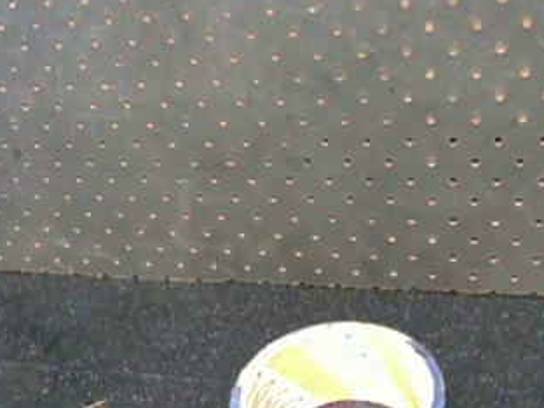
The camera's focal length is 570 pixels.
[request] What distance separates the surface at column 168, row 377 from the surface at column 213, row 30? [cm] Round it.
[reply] That's roughly 20 centimeters.
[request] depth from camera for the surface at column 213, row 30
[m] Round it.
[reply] The depth is 0.35 meters.
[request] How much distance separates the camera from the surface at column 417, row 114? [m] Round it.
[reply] That's 0.32 meters.
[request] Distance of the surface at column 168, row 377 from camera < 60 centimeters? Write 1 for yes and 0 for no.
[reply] 1
